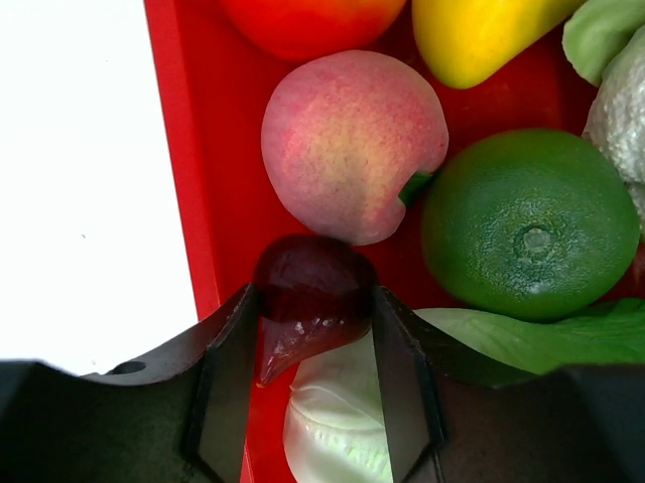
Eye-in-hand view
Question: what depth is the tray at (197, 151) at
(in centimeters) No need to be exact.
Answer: Depth: 14cm.

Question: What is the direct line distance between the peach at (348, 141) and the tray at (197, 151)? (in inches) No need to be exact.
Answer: About 2in.

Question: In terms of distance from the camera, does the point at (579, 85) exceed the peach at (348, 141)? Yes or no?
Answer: yes

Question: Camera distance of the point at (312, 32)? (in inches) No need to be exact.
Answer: 6in.

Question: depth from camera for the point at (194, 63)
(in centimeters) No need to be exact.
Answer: Maybe 14cm.

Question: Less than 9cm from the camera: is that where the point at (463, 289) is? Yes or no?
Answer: no

